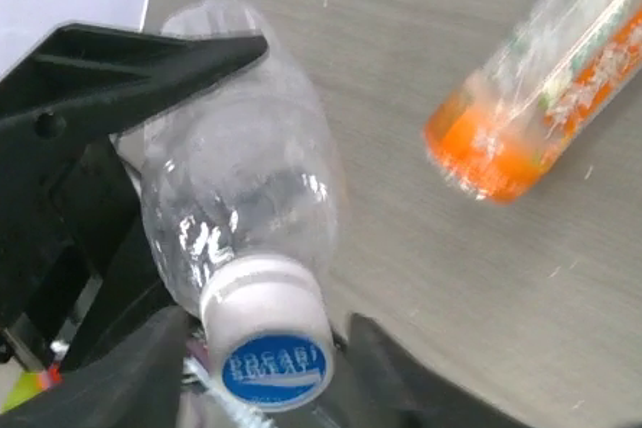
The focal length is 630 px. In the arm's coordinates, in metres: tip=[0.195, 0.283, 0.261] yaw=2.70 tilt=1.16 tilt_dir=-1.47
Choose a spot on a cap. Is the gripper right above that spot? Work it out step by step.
Cap: at (273, 358)
Where the gripper would land: (263, 325)
Gap right in the picture ≈ 0.008 m
Gap up in the picture ≈ -0.007 m
Picture right, in the arm's axes = (cos(yaw), sin(yaw)) = (cos(2.70), sin(2.70)) = (-0.904, 0.427)
Picture up, in the arm's axes = (-sin(yaw), cos(yaw)) = (-0.427, -0.904)
Move = gap right × picture right + gap up × picture up = 0.008 × (-0.904, 0.427) + (-0.007) × (-0.427, -0.904) = (-0.004, 0.010) m
Goal = tip + move = (0.195, 0.283) + (-0.004, 0.010) = (0.191, 0.293) m
Distance to move = √((-0.004)² + 0.010²) = 0.011 m
Lined up (within 0.02 m)? 0.011 < 0.02, so yes
